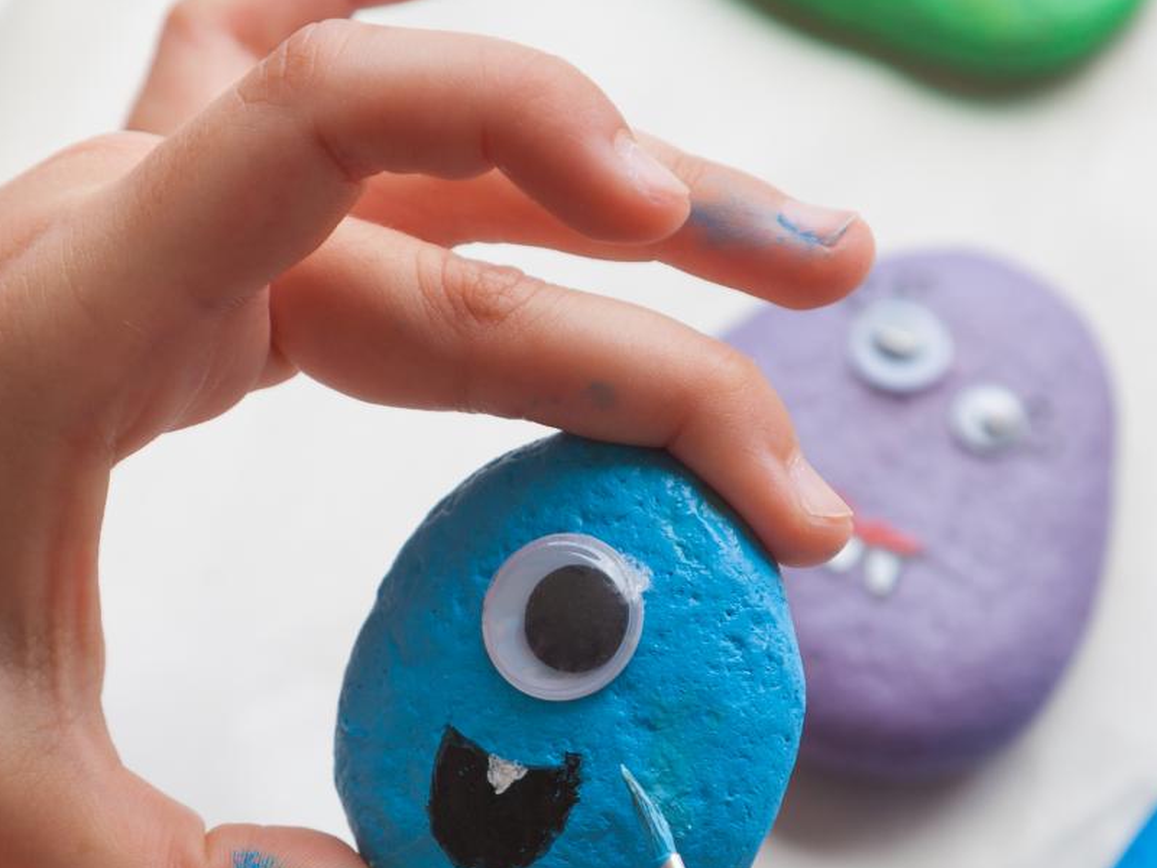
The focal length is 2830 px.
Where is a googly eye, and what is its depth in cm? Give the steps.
Position in the image: (564, 617)
Edges: (512, 686), (612, 550)
Apparent size = sqrt((612 - 512)^2 + (686 - 550)^2) = 169 px
Real size: about 1.5 cm
Depth = focal length * real size / apparent size = 2830 * 1.5 / 169 = 25.1 cm
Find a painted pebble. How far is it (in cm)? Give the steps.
Position in the image: (943, 507)
Edges: (932, 776), (953, 253)
Apparent size = sqrt((953 - 932)^2 + (776 - 253)^2) = 523 px
Real size: about 6.5 cm
Depth = focal length * real size / apparent size = 2830 * 6.5 / 523 = 35.2 cm
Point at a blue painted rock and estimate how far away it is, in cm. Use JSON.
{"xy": [567, 700], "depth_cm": 25.9}
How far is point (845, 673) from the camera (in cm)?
34.1
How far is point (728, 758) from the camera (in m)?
0.262
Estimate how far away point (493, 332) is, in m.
0.266
